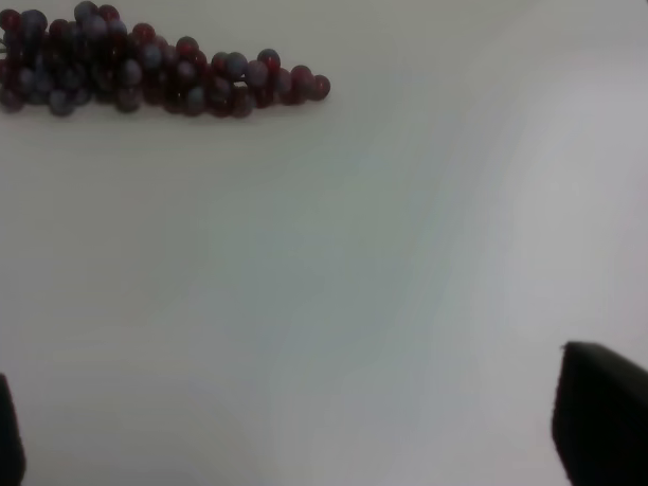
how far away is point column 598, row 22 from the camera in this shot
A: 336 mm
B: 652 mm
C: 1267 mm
B

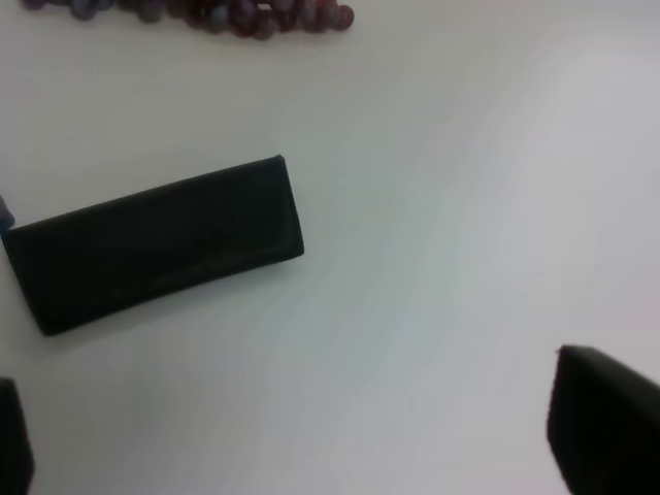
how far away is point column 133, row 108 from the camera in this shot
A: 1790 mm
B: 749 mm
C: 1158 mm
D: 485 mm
D

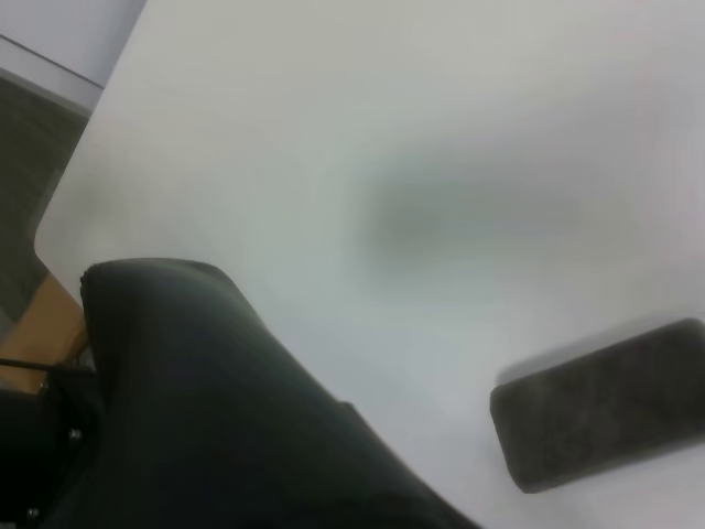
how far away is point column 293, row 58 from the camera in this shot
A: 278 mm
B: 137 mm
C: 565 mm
C

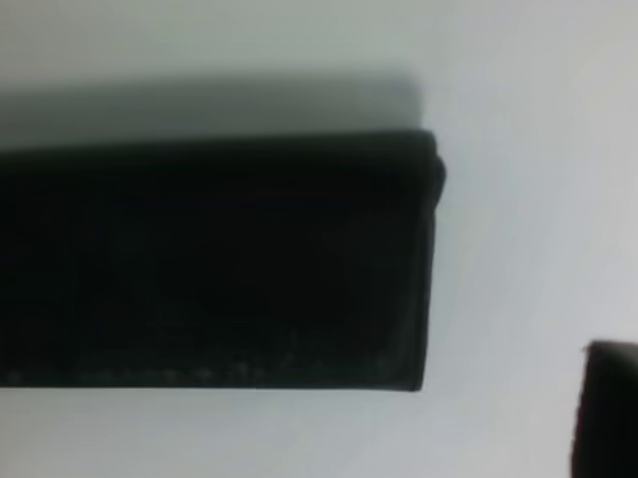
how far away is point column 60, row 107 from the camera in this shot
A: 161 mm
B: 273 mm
B

